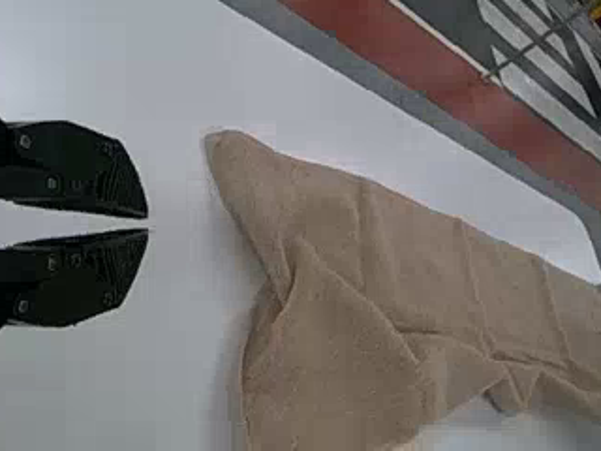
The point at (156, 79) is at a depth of 380 millimeters.
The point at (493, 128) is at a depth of 3010 millimeters.
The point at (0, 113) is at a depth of 283 millimeters.
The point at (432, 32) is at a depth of 3125 millimeters.
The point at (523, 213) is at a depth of 728 millimeters.
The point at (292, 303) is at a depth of 366 millimeters.
